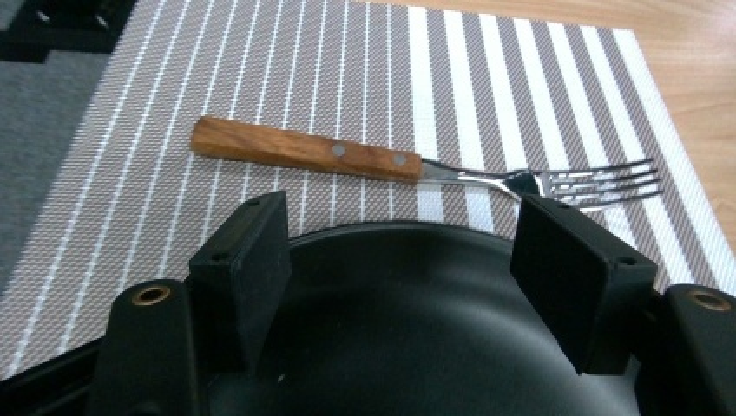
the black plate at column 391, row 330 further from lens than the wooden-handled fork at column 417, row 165 Nope.
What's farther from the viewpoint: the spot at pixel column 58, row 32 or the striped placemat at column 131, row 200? Farther: the spot at pixel column 58, row 32
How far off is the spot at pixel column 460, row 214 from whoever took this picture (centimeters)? Close to 17.0 centimeters.
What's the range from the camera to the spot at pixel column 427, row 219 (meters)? Roughly 0.167 meters from the viewpoint.
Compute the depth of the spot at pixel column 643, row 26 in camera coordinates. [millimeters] Roughly 252 millimeters from the viewpoint.
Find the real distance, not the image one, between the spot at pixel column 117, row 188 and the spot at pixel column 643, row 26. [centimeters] Looks like 32.7 centimeters.
